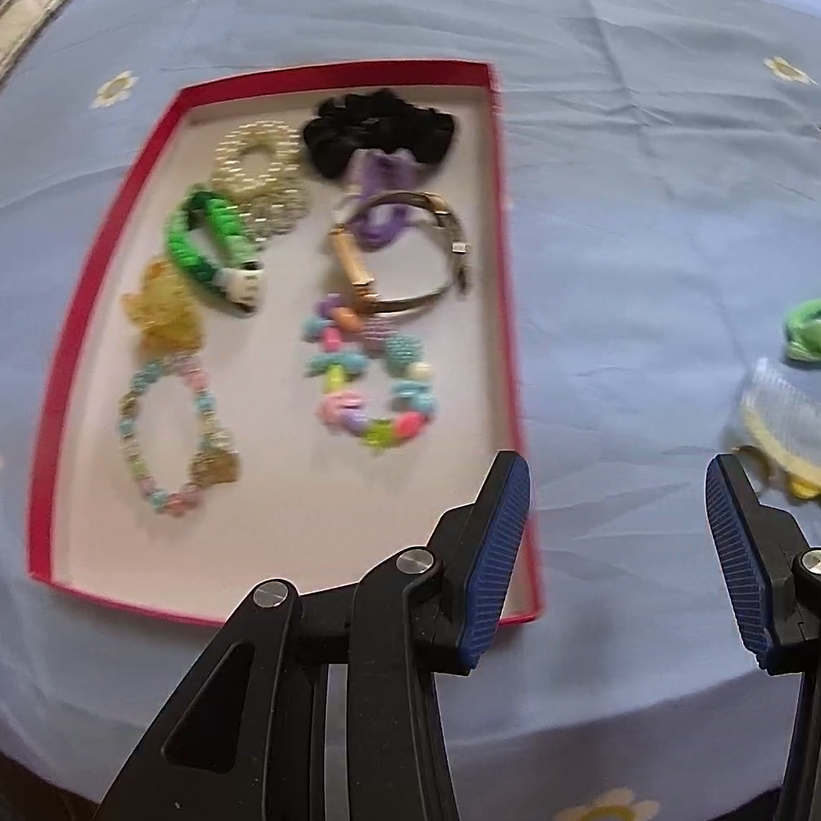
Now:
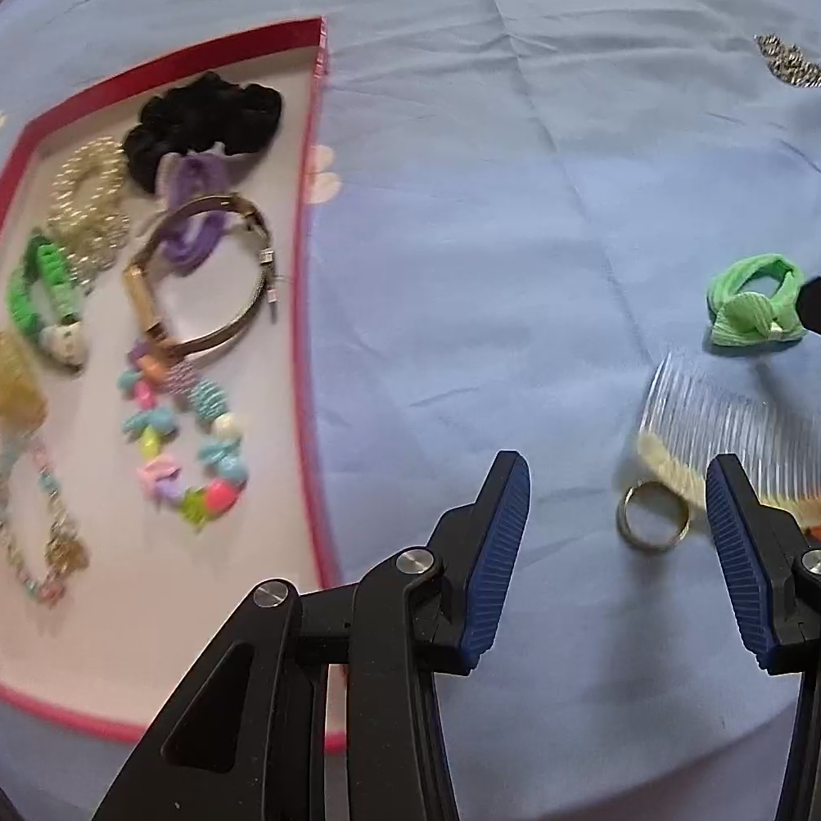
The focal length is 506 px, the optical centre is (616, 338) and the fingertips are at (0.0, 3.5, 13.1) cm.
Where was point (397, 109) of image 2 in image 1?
[549, 152]
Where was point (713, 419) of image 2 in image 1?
[788, 410]
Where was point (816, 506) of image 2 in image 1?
out of view
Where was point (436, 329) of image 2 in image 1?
[595, 323]
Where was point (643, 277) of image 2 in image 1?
[741, 305]
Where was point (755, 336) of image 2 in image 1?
[819, 354]
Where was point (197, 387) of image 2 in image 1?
[393, 338]
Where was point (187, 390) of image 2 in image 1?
[382, 339]
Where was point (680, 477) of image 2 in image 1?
[770, 444]
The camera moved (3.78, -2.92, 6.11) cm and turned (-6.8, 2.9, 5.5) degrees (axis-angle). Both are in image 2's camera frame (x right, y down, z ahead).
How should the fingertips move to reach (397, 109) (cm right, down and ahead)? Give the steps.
Same point in image 1: (549, 152)
Lens distortion: too large to triangulate
Depth by eye ≈ 19.7 cm
Right of the camera ≈ -9.9 cm
Down from the camera ≈ -10.4 cm
Offset = (right, down, depth) - fingertips = (-9.9, -10.4, 19.7) - (0.0, 3.5, 13.1) = (-9.9, -13.9, 6.6) cm
Is that point where the fingertips would close? no
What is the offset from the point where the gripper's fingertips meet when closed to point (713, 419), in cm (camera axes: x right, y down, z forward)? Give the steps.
Same point in image 1: (788, 410)
Lens distortion: small
With the camera's turn undone = (788, 410) rotated by (6.8, -2.9, -5.5) degrees = (762, 334)
Disparity in y = 334 - 419 = -85 px
Pixels from centre = 334 - 338 = -4 px
Depth = (focal length · move down - pixels from centre · move ahead) / disparity = (506 · (-2.92) - (-4) · 6.11) / (-85) = (-1477.52 - (-24.44)) / (-85) = -1453.08 / (-85) = 17.1 cm
Right of the camera = (x - centre x) · depth / focal length = (713 - 616) · 17.1 / 506 = 3.3 cm
Down from the camera = (y - centre y) · depth / focal length = (419 - 338) · 17.1 / 506 = 2.7 cm
Offset = (right, down, depth) - fingertips = (3.3, 2.7, 17.1) - (0.0, 3.5, 13.1) = (3.3, -0.8, 4.0) cm
Is that point where the fingertips would close? no
